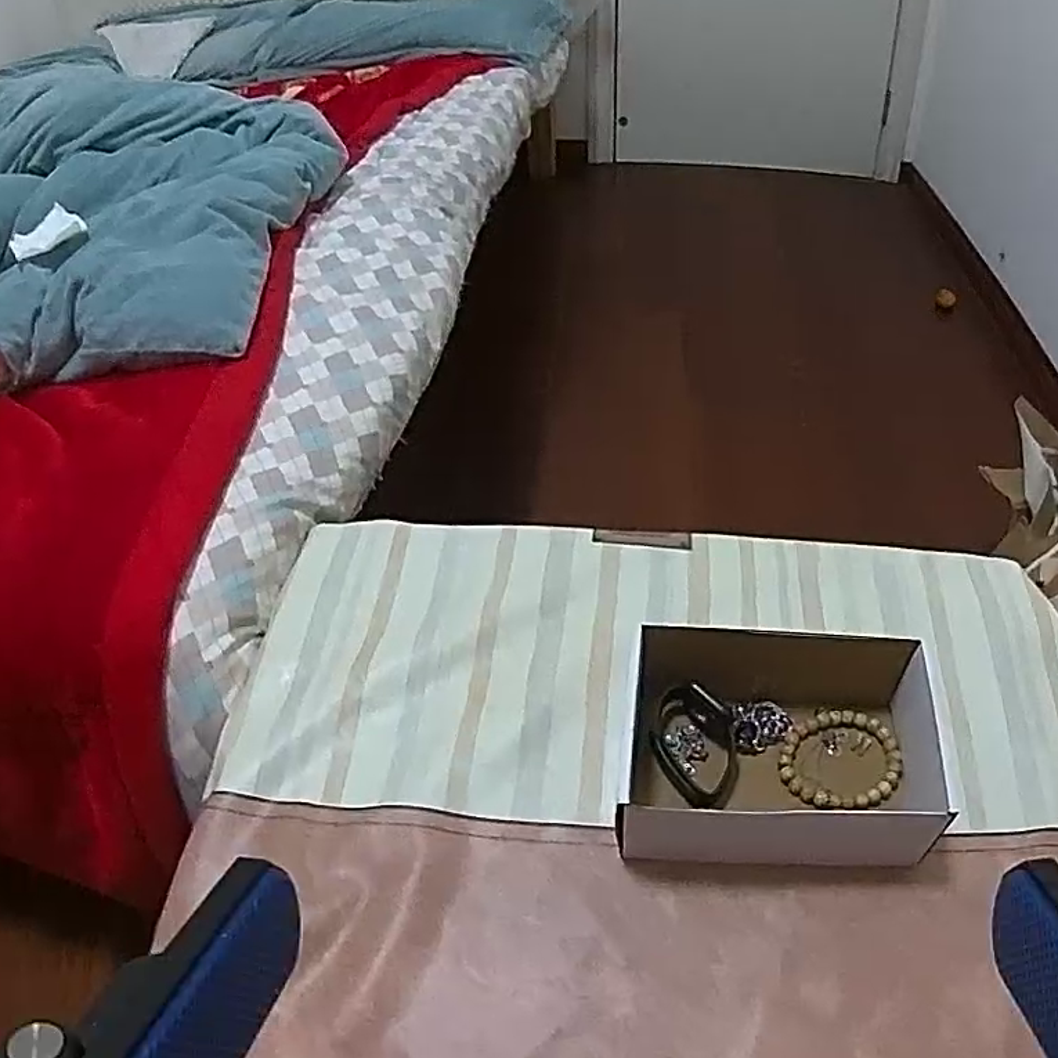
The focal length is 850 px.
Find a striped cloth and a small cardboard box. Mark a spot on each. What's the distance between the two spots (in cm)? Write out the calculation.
Striped cloth: at (430, 667), depth ≈ 55.5 cm
Small cardboard box: at (808, 672), depth ≈ 52.2 cm
Offset across the image ≈ 24.5 cm
Depth offset = 55.5 - 52.2 = 3.3 cm
Distance = √(offset across the image² + depth offset²) = √(24.5² + 3.3²) = 24.7 cm
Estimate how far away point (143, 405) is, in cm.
65.4
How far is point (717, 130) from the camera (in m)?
2.174
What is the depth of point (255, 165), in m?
0.821
